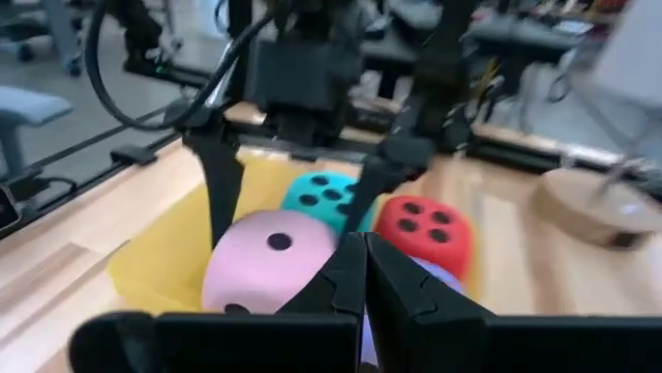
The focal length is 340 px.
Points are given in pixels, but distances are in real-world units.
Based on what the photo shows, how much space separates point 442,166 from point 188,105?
0.42 m

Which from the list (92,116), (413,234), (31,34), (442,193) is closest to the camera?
(413,234)

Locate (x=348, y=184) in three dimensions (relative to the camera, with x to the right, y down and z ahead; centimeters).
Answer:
(1.5, -0.3, 31.3)

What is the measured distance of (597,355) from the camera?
0.117 ft

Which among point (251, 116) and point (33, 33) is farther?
point (33, 33)

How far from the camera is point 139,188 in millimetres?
403

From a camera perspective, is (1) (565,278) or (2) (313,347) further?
(1) (565,278)

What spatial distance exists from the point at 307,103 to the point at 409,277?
0.13 metres

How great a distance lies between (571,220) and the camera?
42.1 centimetres

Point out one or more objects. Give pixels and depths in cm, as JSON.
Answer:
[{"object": "cyan die", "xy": [323, 195], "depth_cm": 29.5}, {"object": "red die", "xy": [424, 230], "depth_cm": 27.0}, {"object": "tray", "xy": [166, 258], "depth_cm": 28.1}]

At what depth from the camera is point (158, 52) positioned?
685 mm

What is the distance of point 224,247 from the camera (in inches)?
8.57

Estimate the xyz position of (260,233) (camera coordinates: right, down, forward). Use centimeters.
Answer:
(-4.9, 3.1, 22.8)

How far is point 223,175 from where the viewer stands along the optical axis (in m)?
0.23

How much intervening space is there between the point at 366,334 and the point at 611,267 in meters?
0.36

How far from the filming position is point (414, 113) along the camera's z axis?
0.60m

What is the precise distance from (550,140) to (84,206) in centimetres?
77.5

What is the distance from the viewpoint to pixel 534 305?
0.33 meters
